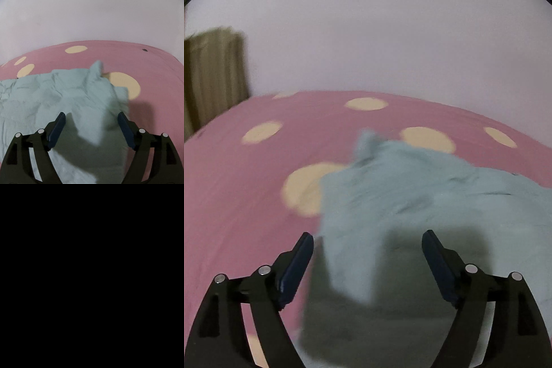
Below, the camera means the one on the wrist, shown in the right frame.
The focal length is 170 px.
Given the pale wall at pixel (x=394, y=43) and the light blue garment at pixel (x=437, y=198), the farther one from the lens is the pale wall.
Of the surface at (x=296, y=149) and the surface at (x=413, y=89), the camera is closer to the surface at (x=296, y=149).
The photo places the surface at (x=244, y=209) at a depth of twenty centimetres.
The camera is separated from the surface at (x=296, y=176) by twenty-five centimetres.
A string stretched from the light blue garment at pixel (x=437, y=198) to the pale wall at pixel (x=394, y=43) would measure fifty-four centimetres.
The distance between the lens and the surface at (x=495, y=136) is thirty-seven centimetres.
The z-distance from the camera to the surface at (x=263, y=141) is thirty-three centimetres.
